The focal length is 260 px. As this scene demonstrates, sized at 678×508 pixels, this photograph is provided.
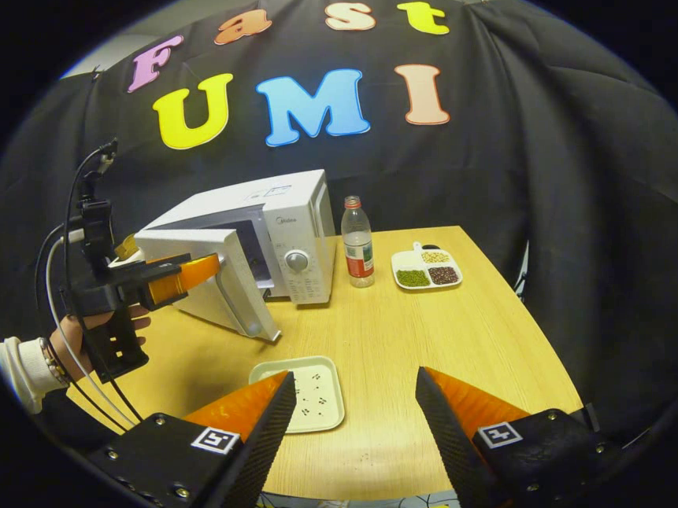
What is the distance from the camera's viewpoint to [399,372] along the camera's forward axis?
35.5 cm

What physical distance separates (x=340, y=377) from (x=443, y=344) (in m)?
0.189

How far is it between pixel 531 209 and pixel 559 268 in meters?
0.219

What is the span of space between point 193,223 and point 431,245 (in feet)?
1.898

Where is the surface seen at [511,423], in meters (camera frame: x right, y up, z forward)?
(0.066, -0.073, 0.058)

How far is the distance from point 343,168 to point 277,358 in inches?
23.84

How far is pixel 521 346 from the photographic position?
0.330 m

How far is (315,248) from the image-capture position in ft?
1.471

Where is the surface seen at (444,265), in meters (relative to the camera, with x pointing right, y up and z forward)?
(0.251, -0.028, 0.564)

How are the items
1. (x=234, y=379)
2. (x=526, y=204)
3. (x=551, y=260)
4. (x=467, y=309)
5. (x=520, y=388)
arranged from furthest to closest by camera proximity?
(x=526, y=204), (x=551, y=260), (x=467, y=309), (x=234, y=379), (x=520, y=388)

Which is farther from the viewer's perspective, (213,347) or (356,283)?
(356,283)

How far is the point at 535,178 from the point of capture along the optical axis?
54.8cm

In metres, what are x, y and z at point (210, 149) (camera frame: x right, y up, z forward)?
(-0.418, 0.391, 0.680)

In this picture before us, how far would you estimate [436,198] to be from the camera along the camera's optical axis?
739 mm

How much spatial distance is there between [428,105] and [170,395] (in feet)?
3.532

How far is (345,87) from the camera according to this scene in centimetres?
61.4

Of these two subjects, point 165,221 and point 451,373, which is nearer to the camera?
point 451,373

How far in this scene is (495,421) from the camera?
0.067 m

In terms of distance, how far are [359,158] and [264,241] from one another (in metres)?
0.426

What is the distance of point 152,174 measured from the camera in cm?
69.4

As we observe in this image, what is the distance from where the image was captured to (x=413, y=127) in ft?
2.162

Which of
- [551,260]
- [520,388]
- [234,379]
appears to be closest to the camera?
[520,388]

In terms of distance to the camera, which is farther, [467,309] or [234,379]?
[467,309]
